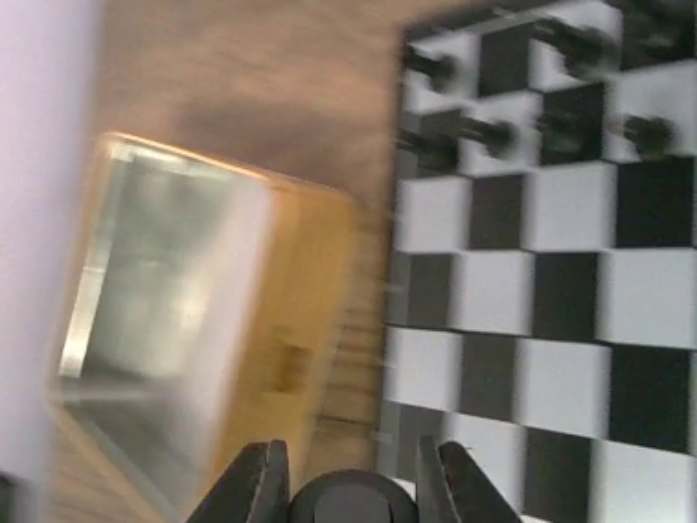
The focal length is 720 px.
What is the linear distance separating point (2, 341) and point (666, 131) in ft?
1.852

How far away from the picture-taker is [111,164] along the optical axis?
1.477 ft

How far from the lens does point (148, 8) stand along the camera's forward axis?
0.558 metres

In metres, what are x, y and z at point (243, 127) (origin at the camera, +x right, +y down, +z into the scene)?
(-0.066, -0.084, 0.446)

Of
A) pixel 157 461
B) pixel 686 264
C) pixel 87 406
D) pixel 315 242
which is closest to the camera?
pixel 686 264

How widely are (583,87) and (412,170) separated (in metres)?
0.085

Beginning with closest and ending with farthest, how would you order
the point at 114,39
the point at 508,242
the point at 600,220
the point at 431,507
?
the point at 431,507
the point at 600,220
the point at 508,242
the point at 114,39

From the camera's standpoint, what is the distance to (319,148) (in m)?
0.392

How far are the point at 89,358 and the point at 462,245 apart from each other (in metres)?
0.292

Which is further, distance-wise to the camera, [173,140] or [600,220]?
[173,140]

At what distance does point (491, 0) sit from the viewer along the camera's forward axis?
299mm

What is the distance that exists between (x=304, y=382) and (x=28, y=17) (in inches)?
19.04

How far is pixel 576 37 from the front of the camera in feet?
0.818

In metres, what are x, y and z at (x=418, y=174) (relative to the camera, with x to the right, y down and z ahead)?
(0.031, -0.039, 0.318)

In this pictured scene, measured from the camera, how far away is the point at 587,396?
0.252 m

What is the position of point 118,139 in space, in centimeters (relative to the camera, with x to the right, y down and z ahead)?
(-14.3, -7.6, 44.2)

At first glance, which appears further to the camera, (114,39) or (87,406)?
(114,39)

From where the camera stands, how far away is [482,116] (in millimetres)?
296

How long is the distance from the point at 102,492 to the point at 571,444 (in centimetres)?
37.7

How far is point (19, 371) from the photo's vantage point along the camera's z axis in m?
0.625

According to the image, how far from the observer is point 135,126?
21.59 inches

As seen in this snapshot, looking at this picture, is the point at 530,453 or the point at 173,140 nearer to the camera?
the point at 530,453

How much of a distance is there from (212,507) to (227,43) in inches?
17.23
